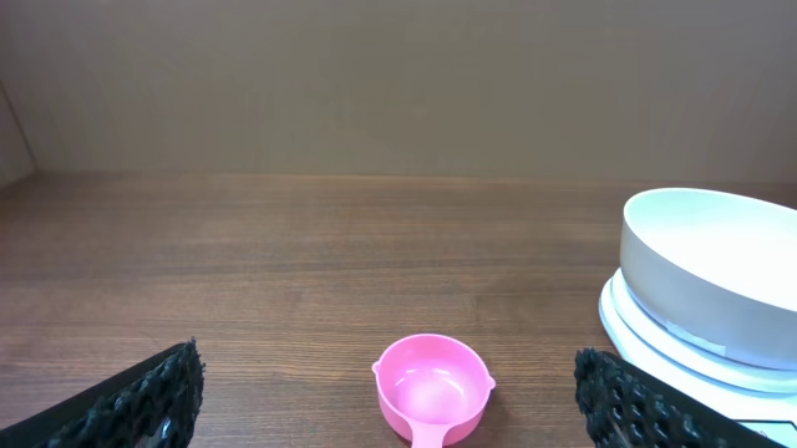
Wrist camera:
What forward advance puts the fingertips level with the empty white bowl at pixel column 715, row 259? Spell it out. twenty-three centimetres
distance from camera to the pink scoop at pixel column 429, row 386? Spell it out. twenty-nine centimetres
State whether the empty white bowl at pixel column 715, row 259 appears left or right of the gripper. right
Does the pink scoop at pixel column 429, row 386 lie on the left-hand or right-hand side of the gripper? right
